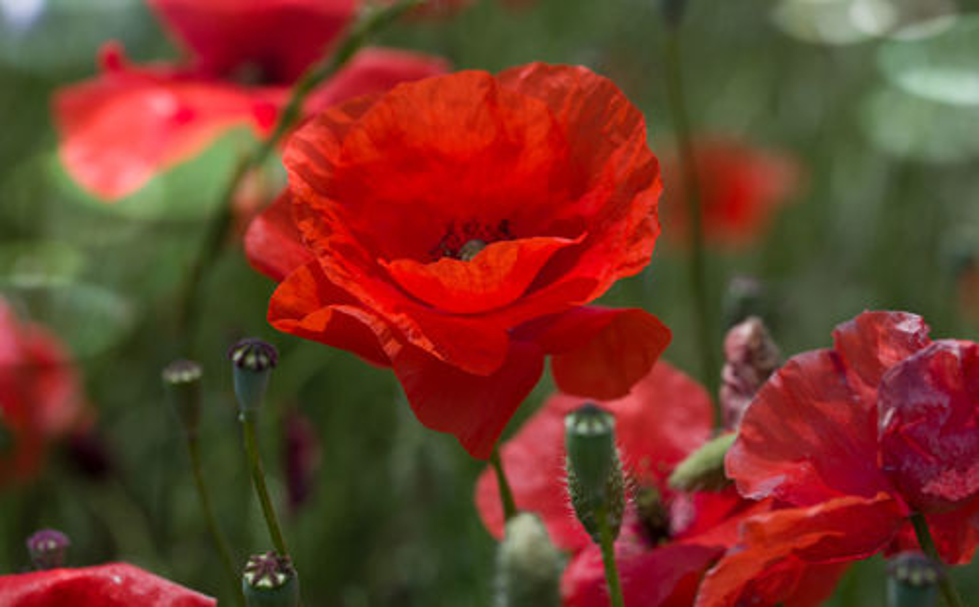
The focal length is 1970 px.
Which of these two is further from the camera: the poppy seed pod located at (594,468), the red poppy flower located at (472,241)?

The red poppy flower.

I want to know how far the spot at (907,429) is from the camera. In m, please.

0.309 m.

Estimate how far the poppy seed pod located at (594,468) lies from the red poppy flower located at (472,241) in the physical scene. In m, please.

0.080 m.

Check whether the distance from the camera to the spot at (251,353) is below 0.5 m. (yes/no)

Yes.

Please tell me the depth of the spot at (466,427) as seen from the camera. In m, please.

0.325 m.

